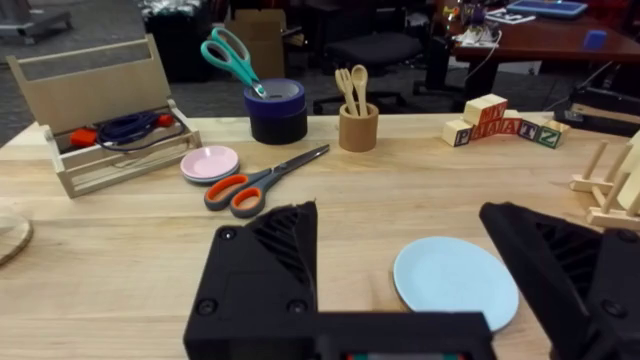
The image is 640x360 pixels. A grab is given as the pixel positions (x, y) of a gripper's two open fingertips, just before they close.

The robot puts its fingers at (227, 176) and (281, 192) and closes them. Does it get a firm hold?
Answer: No

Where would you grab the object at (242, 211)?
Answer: [[245, 173], [285, 186]]

